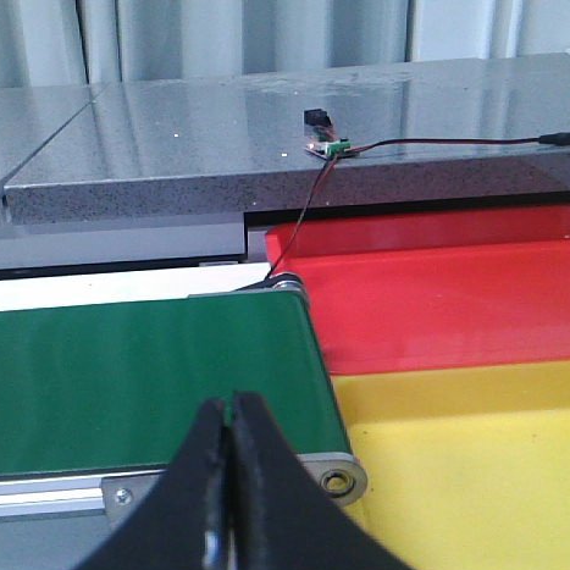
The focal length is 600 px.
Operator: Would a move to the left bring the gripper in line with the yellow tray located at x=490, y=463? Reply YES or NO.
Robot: NO
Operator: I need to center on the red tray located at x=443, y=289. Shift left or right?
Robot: Right
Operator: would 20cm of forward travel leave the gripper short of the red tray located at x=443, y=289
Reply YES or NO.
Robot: YES
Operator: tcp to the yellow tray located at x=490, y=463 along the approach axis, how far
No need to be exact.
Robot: About 7in
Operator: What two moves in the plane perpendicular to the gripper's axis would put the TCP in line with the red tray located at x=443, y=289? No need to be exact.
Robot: Right 7in, then down 5in
